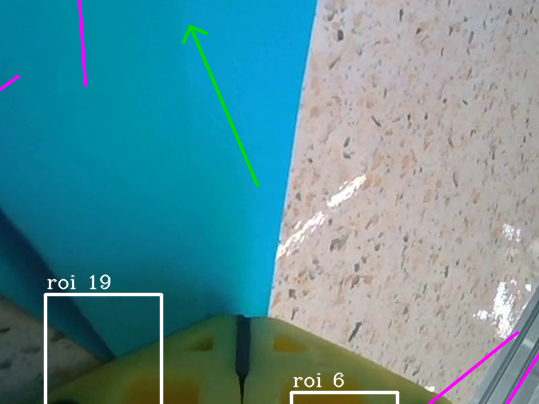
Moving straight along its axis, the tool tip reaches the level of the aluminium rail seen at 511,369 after 0.102 m.
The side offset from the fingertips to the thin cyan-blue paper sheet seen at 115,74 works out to 0.016 m left.
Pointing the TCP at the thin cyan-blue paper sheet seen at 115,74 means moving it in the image up.
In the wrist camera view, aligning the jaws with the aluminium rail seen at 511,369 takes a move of 0.124 m right and 0.124 m down.
